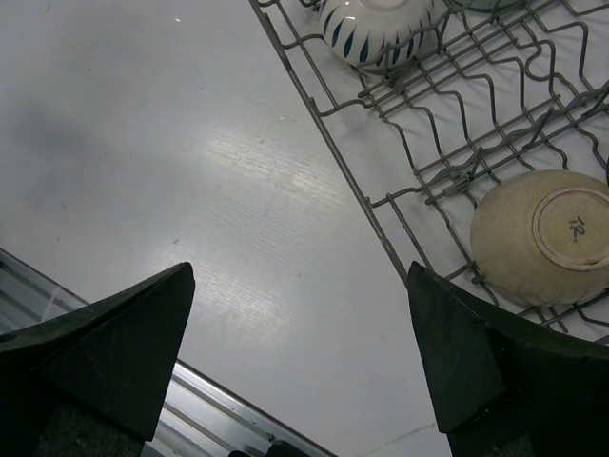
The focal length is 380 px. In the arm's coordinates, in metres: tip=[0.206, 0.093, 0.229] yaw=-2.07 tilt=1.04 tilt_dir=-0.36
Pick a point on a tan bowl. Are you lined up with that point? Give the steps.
Tan bowl: pixel (540, 228)
Going straight down, the gripper lands at: (363, 278)
Error right in the image ≈ 0.136 m
Error up in the image ≈ 0.035 m
Image right, in the arm's axes = (cos(yaw), sin(yaw)) = (cos(-2.07), sin(-2.07)) = (-0.479, -0.878)
Image up, in the arm's axes = (-sin(yaw), cos(yaw)) = (0.878, -0.479)
Move = error right × image right + error up × image up = 0.136 × (-0.479, -0.878) + 0.035 × (0.878, -0.479) = (-0.034, -0.136) m
Goal = tip + move = (0.206, 0.093) + (-0.034, -0.136) = (0.172, -0.043) m
Length of the move = √((-0.034)² + (-0.136)²) = 0.140 m
Lined up (within 0.02 m)? 0.140 ≥ 0.02, so no
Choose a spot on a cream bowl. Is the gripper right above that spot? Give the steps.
Cream bowl: pixel (358, 28)
Going straight down, the gripper lands at: (363, 278)
Error right in the image ≈ 0.007 m
Error up in the image ≈ 0.224 m
Image right, in the arm's axes = (cos(yaw), sin(yaw)) = (cos(-2.07), sin(-2.07)) = (-0.479, -0.878)
Image up, in the arm's axes = (-sin(yaw), cos(yaw)) = (0.878, -0.479)
Move = error right × image right + error up × image up = 0.007 × (-0.479, -0.878) + 0.224 × (0.878, -0.479) = (0.193, -0.113) m
Goal = tip + move = (0.206, 0.093) + (0.193, -0.113) = (0.399, -0.020) m
Length of the move = √(0.193² + (-0.113)²) = 0.224 m
Lined up (within 0.02 m)? 0.224 ≥ 0.02, so no
